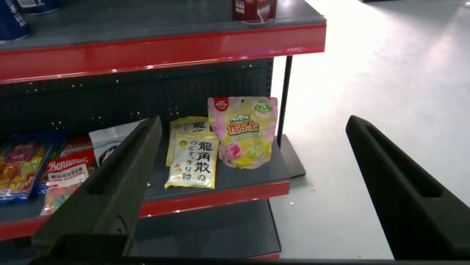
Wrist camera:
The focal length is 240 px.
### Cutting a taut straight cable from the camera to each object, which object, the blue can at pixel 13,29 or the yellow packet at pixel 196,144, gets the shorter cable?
The blue can.

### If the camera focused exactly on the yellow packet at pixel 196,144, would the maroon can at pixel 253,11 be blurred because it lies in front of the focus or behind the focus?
In front of the focus.

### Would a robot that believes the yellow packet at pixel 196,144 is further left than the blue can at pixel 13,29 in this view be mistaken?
Yes.

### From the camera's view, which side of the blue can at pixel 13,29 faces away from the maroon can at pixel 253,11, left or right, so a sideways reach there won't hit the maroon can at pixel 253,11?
Left.

